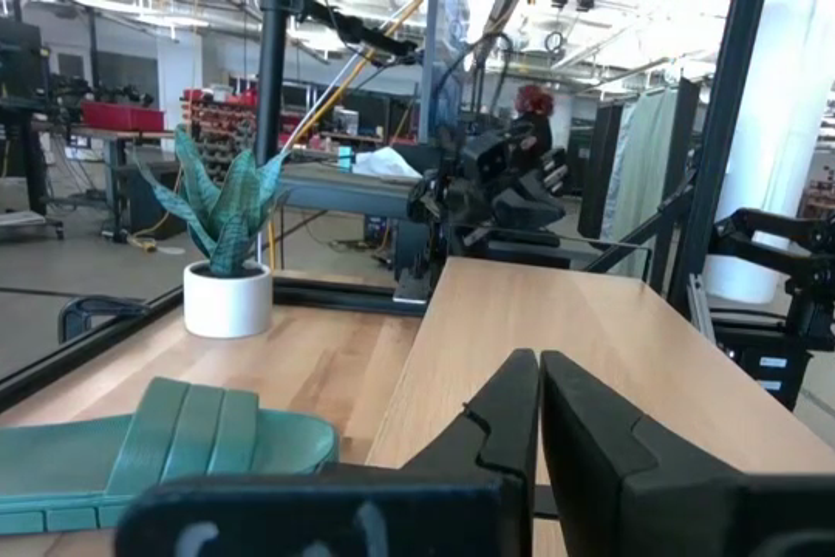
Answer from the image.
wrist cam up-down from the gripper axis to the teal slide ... 16cm down.
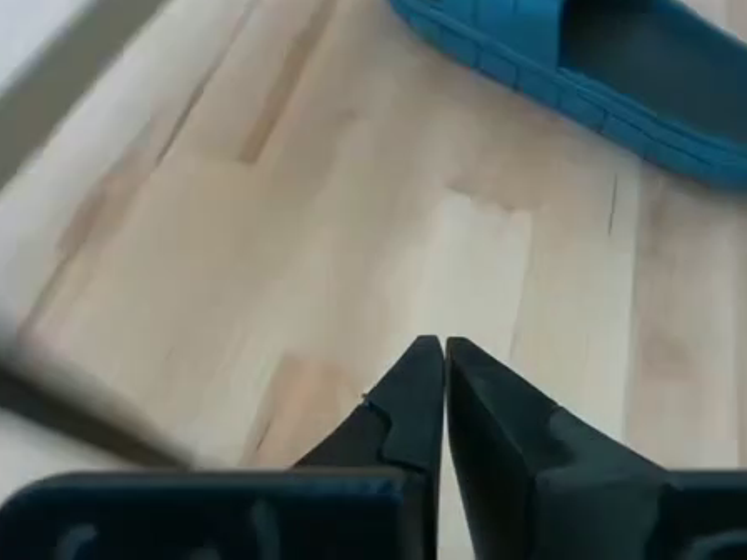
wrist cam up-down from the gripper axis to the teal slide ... 8cm up.
